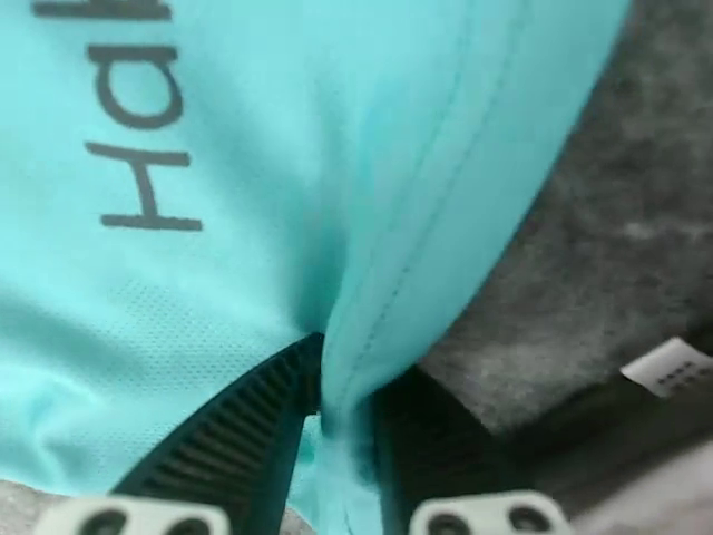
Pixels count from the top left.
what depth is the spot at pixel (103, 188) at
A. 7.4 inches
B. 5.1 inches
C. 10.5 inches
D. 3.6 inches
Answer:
D
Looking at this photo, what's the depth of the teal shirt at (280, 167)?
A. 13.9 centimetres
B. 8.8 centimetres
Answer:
B
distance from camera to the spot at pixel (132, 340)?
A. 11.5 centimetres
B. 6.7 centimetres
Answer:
A
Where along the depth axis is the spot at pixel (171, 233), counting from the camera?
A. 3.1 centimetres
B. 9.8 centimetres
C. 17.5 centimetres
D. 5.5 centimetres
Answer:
B
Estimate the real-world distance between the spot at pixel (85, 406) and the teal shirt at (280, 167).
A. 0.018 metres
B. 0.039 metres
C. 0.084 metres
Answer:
C
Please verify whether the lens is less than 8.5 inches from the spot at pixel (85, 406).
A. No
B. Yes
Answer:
B
